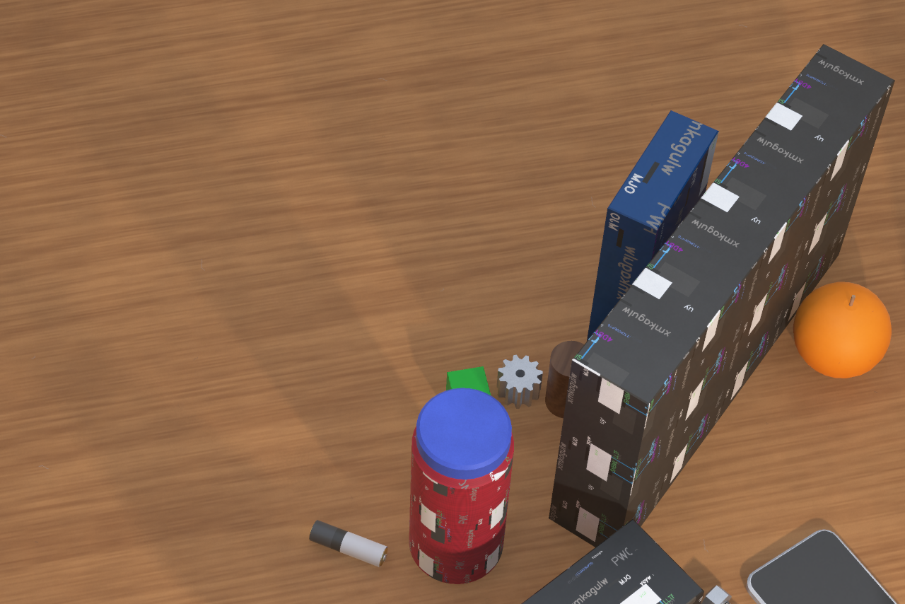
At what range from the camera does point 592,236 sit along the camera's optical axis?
146.2cm

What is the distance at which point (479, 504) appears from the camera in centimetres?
121.1

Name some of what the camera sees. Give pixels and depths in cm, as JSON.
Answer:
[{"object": "gear", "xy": [519, 381], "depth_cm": 136.5}, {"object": "jar", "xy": [459, 485], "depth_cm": 119.1}]

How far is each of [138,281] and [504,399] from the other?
0.900 feet

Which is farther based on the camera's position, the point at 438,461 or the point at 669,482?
the point at 669,482

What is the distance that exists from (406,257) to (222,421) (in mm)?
185

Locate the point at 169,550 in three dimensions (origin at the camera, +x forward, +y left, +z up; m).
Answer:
(1.308, 0.184, -0.161)

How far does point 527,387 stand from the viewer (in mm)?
1362

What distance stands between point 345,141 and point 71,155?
0.203 metres

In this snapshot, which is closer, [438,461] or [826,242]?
[438,461]

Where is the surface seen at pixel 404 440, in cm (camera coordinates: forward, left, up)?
(136.0, 3.2, -9.3)

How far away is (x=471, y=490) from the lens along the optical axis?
3.916ft

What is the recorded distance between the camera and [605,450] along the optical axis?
4.006 feet

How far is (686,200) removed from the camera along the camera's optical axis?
1291mm

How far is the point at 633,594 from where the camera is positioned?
1.213 metres

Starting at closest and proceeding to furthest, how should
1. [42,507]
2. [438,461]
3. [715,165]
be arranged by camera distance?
[438,461]
[42,507]
[715,165]

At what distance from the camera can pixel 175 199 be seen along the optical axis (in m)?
1.469

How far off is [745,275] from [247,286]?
0.389 metres
